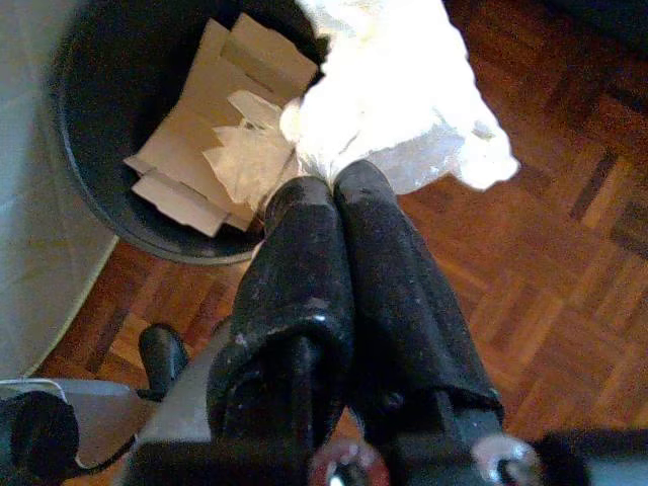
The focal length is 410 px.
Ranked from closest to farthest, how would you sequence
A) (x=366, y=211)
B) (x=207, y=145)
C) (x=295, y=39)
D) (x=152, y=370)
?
(x=366, y=211) < (x=295, y=39) < (x=207, y=145) < (x=152, y=370)

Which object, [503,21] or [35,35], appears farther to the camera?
[503,21]

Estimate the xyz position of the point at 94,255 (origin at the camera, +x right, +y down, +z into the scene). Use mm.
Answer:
(-348, 27, 623)

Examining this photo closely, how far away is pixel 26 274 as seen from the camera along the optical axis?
1.620ft

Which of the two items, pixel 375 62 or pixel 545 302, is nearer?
pixel 375 62

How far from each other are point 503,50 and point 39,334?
2.760ft

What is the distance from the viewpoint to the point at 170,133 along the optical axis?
0.516 meters

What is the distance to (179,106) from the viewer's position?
0.517m

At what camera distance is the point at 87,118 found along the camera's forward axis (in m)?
0.403

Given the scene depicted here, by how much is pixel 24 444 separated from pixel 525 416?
2.378ft

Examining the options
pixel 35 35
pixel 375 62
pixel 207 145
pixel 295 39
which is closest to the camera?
pixel 375 62

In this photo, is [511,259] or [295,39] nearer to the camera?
[295,39]

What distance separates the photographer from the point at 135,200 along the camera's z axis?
43.5 centimetres

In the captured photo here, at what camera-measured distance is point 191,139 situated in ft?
1.716

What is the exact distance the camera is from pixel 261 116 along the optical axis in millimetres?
490

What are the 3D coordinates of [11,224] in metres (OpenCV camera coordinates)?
(-0.328, -0.015, 0.429)

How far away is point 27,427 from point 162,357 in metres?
0.329

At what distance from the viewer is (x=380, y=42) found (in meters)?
0.111

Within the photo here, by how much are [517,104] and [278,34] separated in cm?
42.6

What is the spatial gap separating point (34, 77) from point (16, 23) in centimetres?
4.9

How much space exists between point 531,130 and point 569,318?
32.7cm

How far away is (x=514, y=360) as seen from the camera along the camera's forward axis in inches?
27.29

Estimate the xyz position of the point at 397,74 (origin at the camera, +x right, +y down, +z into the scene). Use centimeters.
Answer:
(2.0, -4.4, 10.7)
